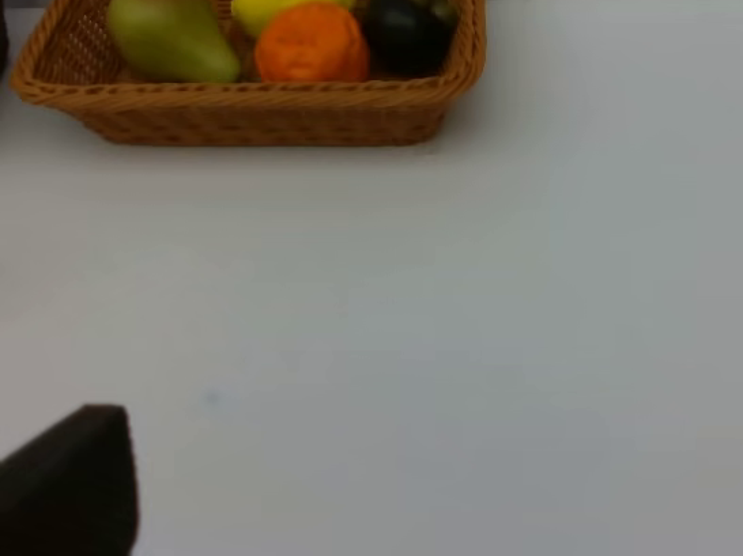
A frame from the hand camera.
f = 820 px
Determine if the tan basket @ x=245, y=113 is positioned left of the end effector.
Yep.
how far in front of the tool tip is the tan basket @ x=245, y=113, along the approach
41.0 cm.
